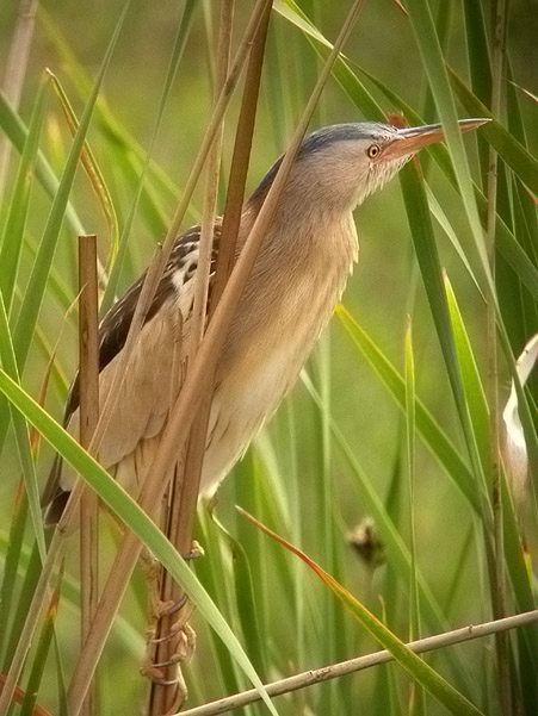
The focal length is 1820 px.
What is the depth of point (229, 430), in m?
0.867
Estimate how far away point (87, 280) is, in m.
0.702
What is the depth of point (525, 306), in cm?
78.5
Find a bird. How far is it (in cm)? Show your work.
Location: (261, 309)
Edges: (54, 523), (462, 119)
Span in pixels = √((462 − 54)² + (523 − 119)²) = 574 px
Real span ≈ 27.0 cm
Distance from the camera = focal length × real span ÷ span in pixels = 1820 × 27.0 ÷ 574 = 85.6 cm
